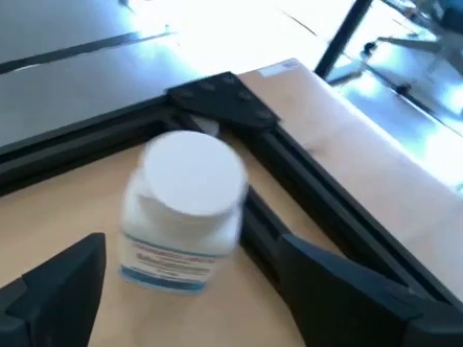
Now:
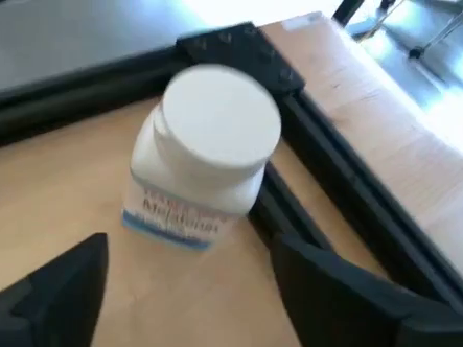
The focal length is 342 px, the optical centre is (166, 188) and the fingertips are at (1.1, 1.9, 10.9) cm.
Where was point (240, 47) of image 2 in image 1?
[222, 93]
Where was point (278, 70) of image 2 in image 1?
[254, 111]
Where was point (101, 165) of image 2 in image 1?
[100, 204]
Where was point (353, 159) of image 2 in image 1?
[329, 182]
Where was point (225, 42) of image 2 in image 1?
[208, 90]
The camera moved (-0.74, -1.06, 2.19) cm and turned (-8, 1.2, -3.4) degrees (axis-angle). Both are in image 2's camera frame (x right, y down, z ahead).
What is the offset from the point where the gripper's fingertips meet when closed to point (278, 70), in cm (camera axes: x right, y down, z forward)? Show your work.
Same point in image 1: (254, 111)
Lens distortion: small
Corrected for the turn = (254, 111) rotated by (8, -1.2, 3.4) degrees = (256, 65)
Disparity in x = 256 − 278 = -22 px
Pixels from centre = 256 − 166 = 90 px
Depth = (focal length × move right − pixels from centre × move ahead) ÷ disparity = (342 × (-0.74) − 90 × 2.19) ÷ (-22) = (-253.08 − 197.1) ÷ (-22) = -450.18 ÷ (-22) = 20.5 cm
Right of the camera = (x − centre x) × depth ÷ focal length = (278 − 166) × 20.5 ÷ 342 = 6.7 cm
Down from the camera = (y − centre y) × depth ÷ focal length = (70 − 188) × 20.5 ÷ 342 = -7.1 cm
From the fingertips = (right, down, depth) − fingertips = (6.7, -7.1, 20.5) − (1.1, 1.9, 10.9) = (5.6, -9.0, 9.6) cm
Between the fingers? no
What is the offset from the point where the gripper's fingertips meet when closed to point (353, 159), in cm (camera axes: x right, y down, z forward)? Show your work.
Same point in image 1: (329, 182)
Lens distortion: small
Corrected for the turn = (329, 182) rotated by (8, -1.2, 3.4) degrees = (323, 144)
Disparity in x = 323 − 353 = -30 px
Pixels from centre = 323 − 166 = 157 px
Depth = (focal length × move right − pixels from centre × move ahead) ÷ disparity = (342 × (-0.74) − 157 × 2.19) ÷ (-30) = (-253.08 − 343.83) ÷ (-30) = -596.91 ÷ (-30) = 19.9 cm
Right of the camera = (x − centre x) × depth ÷ focal length = (353 − 166) × 19.9 ÷ 342 = 10.9 cm
Down from the camera = (y − centre y) × depth ÷ focal length = (159 − 188) × 19.9 ÷ 342 = -1.7 cm
From the fingertips = (right, down, depth) − fingertips = (10.9, -1.7, 19.9) − (1.1, 1.9, 10.9) = (9.8, -3.6, 9.0) cm
Between the fingers? no
